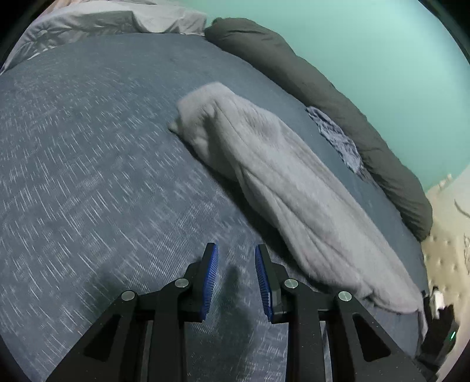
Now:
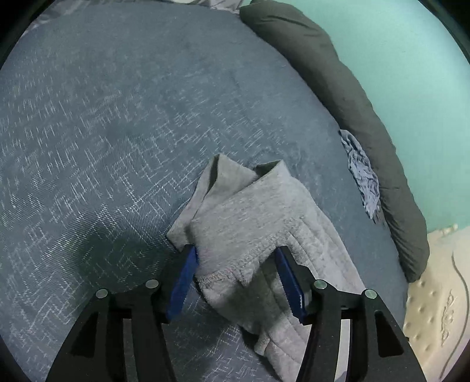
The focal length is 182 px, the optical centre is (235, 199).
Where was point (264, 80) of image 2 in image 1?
[232, 77]
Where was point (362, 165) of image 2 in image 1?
[335, 133]
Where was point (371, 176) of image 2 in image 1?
[346, 141]
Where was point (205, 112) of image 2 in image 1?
[193, 88]
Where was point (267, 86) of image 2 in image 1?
[235, 79]
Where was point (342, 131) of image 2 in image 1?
[308, 108]
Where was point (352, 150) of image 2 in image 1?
[320, 121]
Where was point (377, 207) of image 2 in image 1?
[360, 166]
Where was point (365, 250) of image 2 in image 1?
[355, 193]
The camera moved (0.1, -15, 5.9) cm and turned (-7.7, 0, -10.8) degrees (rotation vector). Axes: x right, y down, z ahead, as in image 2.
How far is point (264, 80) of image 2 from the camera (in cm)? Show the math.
Match in image 1: (232, 77)
Lens distortion: too large to triangulate
Depth: about 33.5 cm
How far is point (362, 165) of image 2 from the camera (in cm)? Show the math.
Match in image 1: (335, 133)
Lens distortion: too large to triangulate
Depth: about 54.2 cm
